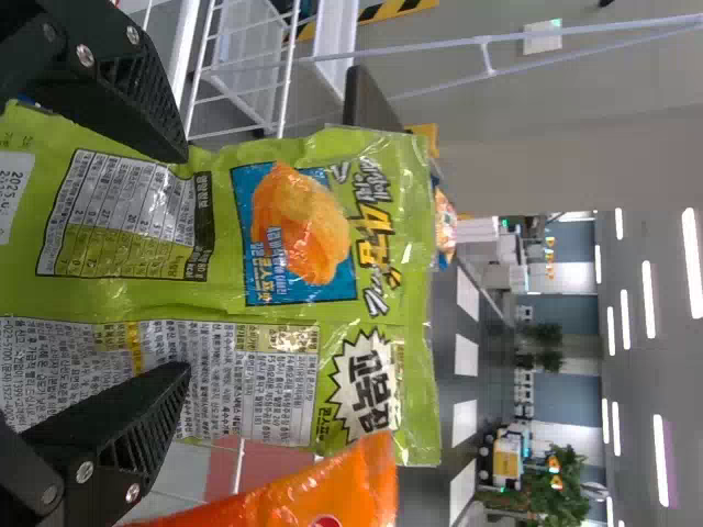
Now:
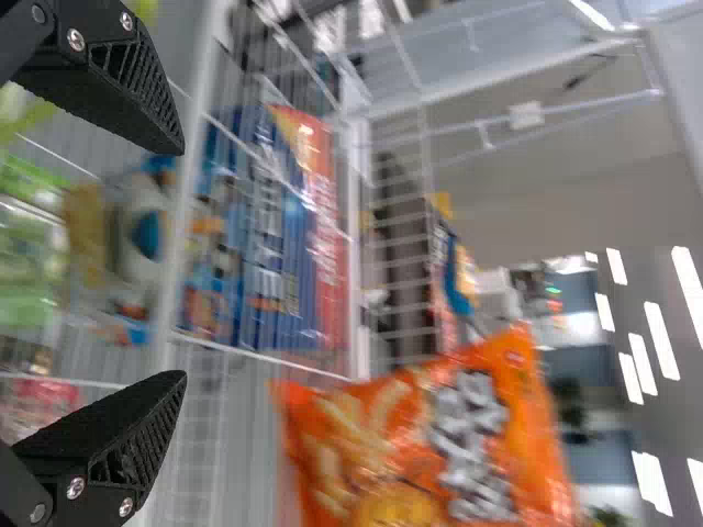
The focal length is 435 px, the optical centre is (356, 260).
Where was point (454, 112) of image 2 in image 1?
[456, 25]
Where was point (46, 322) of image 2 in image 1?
out of view
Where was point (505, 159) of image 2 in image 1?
[508, 90]
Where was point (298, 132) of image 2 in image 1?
out of view
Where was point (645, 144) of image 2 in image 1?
[680, 84]
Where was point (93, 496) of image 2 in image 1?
on the gripper
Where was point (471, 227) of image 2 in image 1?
[460, 168]
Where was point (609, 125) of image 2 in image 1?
[640, 56]
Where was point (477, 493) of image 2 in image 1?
out of view
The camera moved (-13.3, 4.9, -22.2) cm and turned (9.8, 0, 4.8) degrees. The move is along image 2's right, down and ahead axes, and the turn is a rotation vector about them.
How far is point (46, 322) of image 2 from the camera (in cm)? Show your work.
In image 1: out of view, so can't triangulate
Depth ≈ 65.7 cm
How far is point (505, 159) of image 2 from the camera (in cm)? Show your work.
In image 1: (508, 90)
Lens distortion: small
With the camera's turn undone = (508, 90) rotated by (-9.8, 0, -4.8) degrees = (489, 160)
Disparity in x = 489 − 505 = -16 px
Pixels from centre = 489 − 356 = 133 px
Depth = (focal length × move right − pixels from centre × move ahead) / disparity = (435 × (-13.3) − 133 × (-22.2)) / (-16) = (-5785.5 − (-2952.6)) / (-16) = -2832.9 / (-16) = 177.1 cm
